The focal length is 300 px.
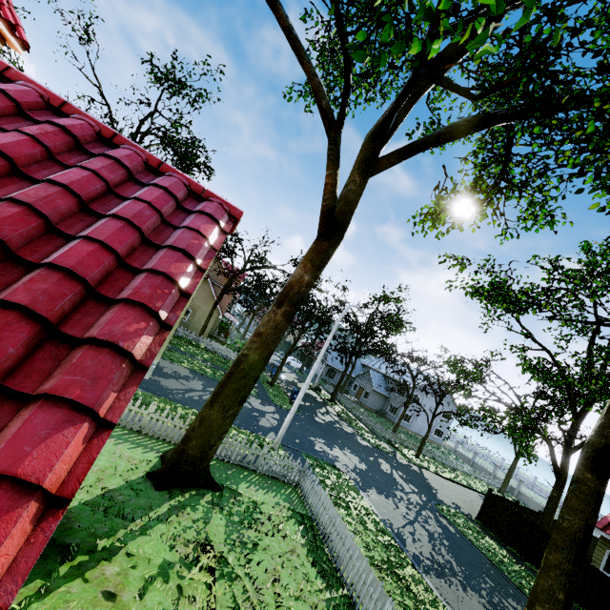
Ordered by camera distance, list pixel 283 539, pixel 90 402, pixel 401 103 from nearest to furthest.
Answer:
pixel 90 402 < pixel 283 539 < pixel 401 103

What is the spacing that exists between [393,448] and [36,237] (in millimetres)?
33316

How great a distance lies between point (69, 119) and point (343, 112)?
853 cm

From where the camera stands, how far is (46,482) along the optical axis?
153 centimetres

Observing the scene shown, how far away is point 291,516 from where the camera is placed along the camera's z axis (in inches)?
409

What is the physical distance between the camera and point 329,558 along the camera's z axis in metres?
9.26

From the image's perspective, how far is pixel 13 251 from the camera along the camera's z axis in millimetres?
2186

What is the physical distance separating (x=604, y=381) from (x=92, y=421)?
2490cm

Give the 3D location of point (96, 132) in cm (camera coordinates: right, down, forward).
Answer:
(-242, -200, 354)

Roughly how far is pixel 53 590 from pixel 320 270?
931 centimetres

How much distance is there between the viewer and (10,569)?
53.2 inches

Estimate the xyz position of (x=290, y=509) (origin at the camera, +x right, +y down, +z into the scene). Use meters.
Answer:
(-0.52, 7.24, 10.80)

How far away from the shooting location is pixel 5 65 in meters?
3.28

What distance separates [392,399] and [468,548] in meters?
32.3

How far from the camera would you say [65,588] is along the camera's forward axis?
4.92 meters

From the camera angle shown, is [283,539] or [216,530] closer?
[216,530]

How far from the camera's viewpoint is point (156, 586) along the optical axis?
5.81 meters

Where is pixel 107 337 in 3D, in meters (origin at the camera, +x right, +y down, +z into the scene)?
(-1.37, 0.23, 2.11)

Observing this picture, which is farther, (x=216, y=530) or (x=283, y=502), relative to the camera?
(x=283, y=502)

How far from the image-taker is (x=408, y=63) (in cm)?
1517

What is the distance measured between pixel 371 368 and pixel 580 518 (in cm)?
4997

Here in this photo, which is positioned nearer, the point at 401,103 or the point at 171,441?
the point at 401,103

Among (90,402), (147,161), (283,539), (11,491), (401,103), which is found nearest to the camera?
(11,491)
